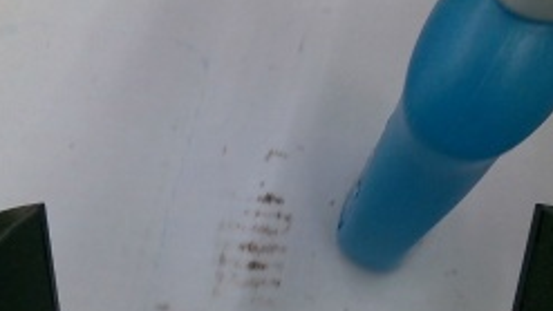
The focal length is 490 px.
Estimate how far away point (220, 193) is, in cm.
31.8
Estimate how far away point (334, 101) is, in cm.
34.5
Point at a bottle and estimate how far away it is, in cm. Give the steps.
Pixel: (509, 30)
Edge pixels: (411, 63), (537, 127)
Apparent span = √((537 - 411)² + (127 - 63)²) = 141 px
Actual span ≈ 4.5 cm
Depth = focal length · actual span / apparent span = 490 · 4.5 / 141 = 15.6 cm
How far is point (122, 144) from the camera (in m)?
0.33
